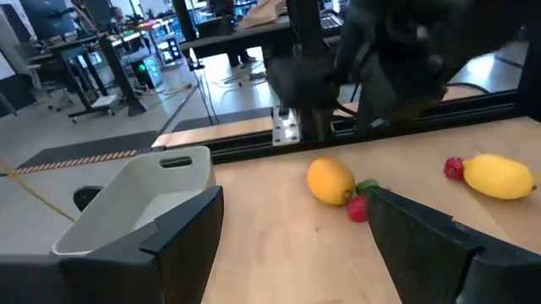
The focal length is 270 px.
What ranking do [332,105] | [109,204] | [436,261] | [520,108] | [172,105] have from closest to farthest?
[436,261] → [332,105] → [109,204] → [520,108] → [172,105]

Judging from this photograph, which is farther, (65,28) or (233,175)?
(65,28)

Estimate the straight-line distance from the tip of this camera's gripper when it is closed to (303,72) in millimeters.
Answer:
181

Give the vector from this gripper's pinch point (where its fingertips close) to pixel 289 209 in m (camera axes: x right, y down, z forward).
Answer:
(0.014, 0.058, 0.280)

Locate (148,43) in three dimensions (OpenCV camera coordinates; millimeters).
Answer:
(-2236, -2010, 4886)

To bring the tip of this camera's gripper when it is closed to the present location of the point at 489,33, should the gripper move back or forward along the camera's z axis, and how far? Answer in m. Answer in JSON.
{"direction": "forward", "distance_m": 0.055}

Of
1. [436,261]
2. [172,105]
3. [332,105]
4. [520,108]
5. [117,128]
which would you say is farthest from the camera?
[172,105]

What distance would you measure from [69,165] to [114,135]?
2.118 ft

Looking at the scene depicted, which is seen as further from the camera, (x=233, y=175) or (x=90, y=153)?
(x=90, y=153)

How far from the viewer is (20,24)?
13.161 feet

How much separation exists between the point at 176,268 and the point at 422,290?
66mm

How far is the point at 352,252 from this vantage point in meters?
0.31

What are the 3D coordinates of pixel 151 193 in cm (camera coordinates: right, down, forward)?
(-20.7, 6.6, 46.7)

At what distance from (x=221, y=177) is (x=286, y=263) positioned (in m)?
0.23

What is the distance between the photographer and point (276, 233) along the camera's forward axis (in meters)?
0.36

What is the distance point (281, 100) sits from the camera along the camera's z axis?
0.27 meters

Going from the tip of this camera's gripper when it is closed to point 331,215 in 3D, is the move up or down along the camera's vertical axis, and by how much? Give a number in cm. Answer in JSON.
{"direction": "down", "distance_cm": 6.1}

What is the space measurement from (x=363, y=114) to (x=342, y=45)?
0.10m

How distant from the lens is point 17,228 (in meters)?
2.02

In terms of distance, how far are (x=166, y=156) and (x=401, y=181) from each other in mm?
365

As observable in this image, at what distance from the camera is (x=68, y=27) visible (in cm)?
386.6

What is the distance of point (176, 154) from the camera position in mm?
441

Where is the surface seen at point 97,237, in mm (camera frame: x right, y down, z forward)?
(-225, 106, 348)

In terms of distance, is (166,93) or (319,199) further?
(166,93)

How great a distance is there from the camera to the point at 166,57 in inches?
208.74

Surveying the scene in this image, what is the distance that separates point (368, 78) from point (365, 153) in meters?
0.24

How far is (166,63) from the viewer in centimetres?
536.4
